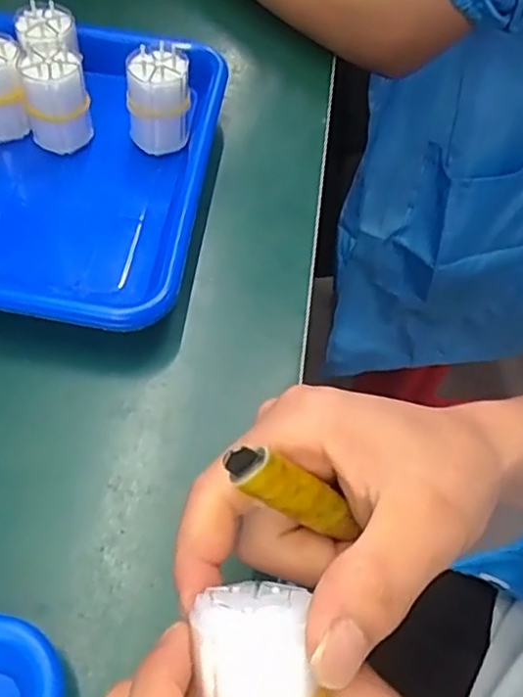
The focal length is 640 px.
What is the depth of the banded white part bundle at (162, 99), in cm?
41.5
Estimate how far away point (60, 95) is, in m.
0.396
